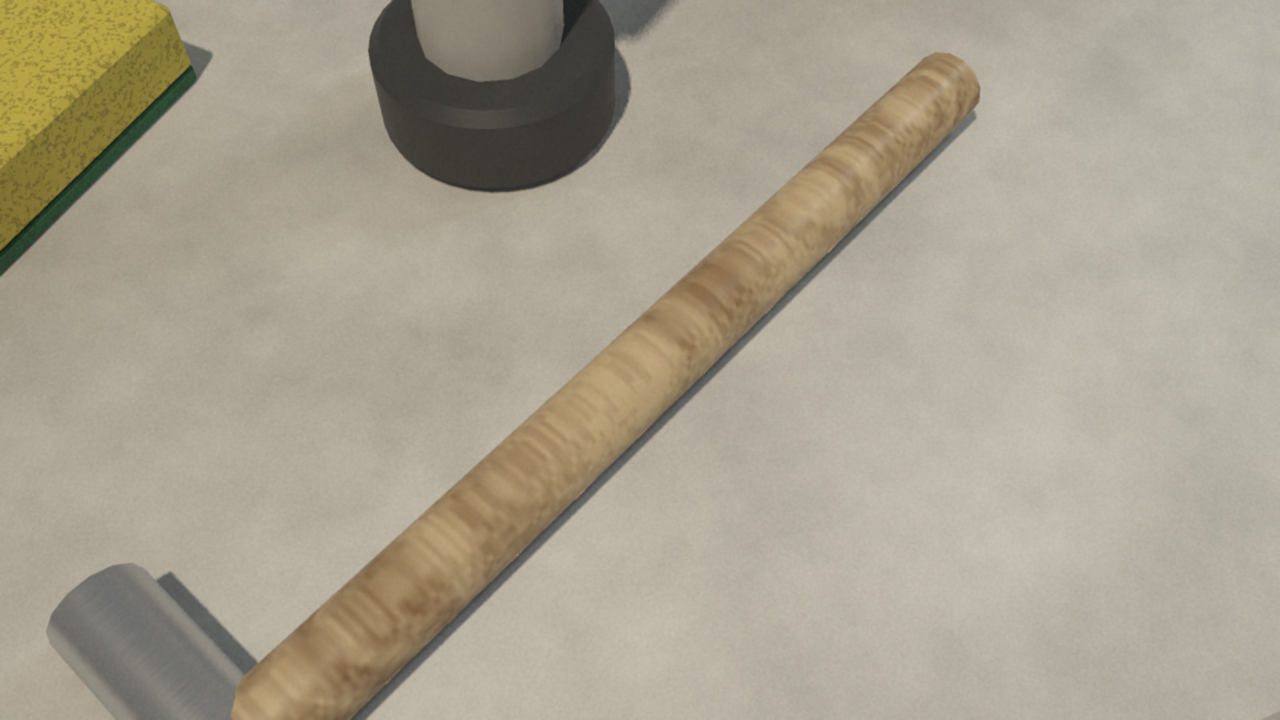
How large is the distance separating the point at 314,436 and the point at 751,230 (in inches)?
5.57

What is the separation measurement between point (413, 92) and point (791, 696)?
0.21 meters

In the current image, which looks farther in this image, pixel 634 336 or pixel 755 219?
pixel 755 219

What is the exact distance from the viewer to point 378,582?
0.901 feet

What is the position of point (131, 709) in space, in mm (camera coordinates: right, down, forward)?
(-116, 80, 259)

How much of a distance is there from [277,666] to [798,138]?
24.2cm

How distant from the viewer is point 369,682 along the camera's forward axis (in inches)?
10.60

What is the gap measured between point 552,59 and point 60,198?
16.5 centimetres

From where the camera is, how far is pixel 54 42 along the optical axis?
367 mm

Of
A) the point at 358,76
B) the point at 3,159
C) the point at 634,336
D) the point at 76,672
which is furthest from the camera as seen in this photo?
the point at 358,76

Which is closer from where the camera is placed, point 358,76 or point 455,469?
point 455,469

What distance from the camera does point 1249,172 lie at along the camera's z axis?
0.39 meters

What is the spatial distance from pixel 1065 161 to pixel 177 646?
315 mm

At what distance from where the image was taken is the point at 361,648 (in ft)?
0.88

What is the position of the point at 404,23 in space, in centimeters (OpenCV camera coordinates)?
(-7.7, -11.0, 37.1)

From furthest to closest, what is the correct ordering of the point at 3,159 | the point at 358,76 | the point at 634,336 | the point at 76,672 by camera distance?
the point at 358,76, the point at 3,159, the point at 634,336, the point at 76,672

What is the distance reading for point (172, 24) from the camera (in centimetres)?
38.2

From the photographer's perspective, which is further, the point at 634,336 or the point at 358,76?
the point at 358,76

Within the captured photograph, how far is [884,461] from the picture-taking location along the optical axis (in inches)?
12.76

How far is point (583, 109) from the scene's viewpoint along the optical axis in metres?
0.36

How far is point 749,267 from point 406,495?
118mm

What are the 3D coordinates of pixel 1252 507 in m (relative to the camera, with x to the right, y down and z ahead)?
(0.172, 0.041, 0.318)

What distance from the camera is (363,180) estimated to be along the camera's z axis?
0.38 metres
